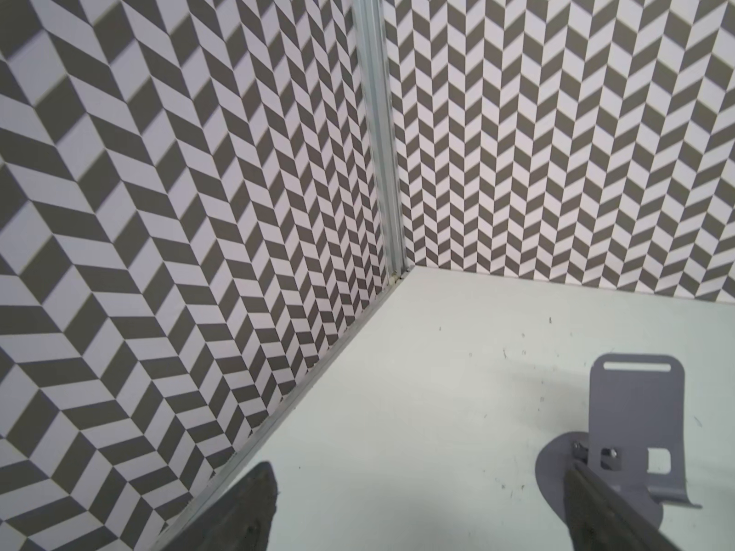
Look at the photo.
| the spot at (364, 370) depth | 36.2cm |
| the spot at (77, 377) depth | 24.2cm |
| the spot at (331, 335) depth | 49.9cm |
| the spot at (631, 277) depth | 42.5cm |
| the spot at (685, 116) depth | 32.9cm |
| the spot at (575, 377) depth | 29.7cm |
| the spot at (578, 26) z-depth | 35.1cm |
